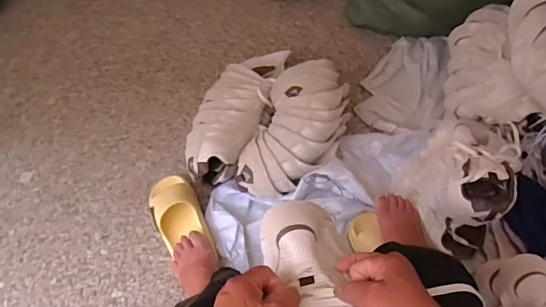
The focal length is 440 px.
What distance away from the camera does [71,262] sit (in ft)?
3.145

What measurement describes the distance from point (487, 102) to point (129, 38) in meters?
1.019

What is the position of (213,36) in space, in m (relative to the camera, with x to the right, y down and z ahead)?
(-0.177, -0.343, 1.371)

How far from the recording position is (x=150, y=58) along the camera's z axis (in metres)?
1.336

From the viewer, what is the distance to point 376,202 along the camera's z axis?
0.878 meters

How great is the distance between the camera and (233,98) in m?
1.044

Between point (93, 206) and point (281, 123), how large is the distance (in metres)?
0.481

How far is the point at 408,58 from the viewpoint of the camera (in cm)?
121.8

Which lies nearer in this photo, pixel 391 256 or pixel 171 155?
pixel 391 256

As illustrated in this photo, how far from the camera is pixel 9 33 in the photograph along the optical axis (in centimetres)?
143.6

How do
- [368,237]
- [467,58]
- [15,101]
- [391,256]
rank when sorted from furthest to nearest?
[15,101] > [467,58] > [368,237] > [391,256]

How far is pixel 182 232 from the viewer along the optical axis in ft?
3.046

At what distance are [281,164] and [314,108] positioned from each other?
139 millimetres

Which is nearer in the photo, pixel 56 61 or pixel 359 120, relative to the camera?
pixel 359 120

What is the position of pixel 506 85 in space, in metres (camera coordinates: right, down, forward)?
(0.478, -0.136, 0.905)

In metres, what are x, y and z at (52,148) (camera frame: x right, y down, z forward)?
(-0.559, -0.008, 1.155)

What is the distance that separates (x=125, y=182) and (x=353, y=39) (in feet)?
2.489

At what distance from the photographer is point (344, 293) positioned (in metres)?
0.397

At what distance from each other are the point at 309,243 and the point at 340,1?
1150 millimetres

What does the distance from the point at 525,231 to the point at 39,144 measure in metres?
1.165

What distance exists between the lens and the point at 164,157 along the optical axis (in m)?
1.112

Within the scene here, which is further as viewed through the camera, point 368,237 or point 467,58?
point 467,58

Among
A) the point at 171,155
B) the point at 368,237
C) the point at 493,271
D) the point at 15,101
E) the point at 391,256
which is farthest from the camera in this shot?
the point at 15,101
